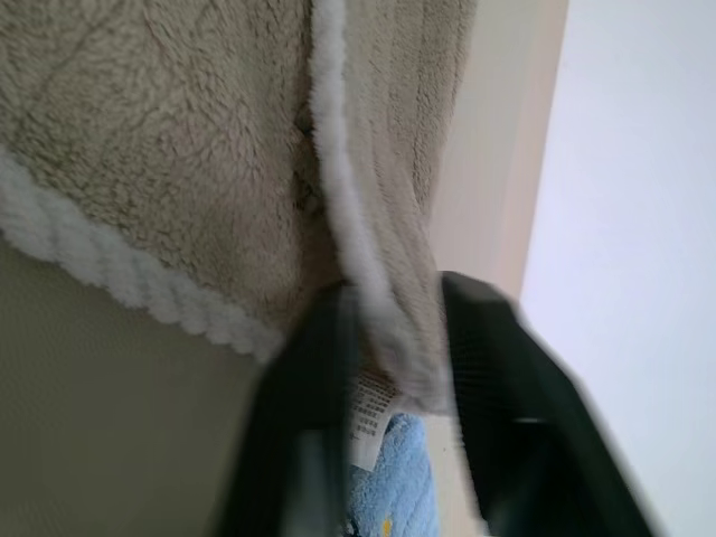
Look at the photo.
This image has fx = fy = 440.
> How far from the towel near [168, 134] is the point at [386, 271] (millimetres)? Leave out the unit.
46
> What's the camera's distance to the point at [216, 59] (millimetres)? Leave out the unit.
70
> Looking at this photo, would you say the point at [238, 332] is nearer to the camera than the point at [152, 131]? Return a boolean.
false
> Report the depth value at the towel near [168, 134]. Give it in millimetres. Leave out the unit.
68
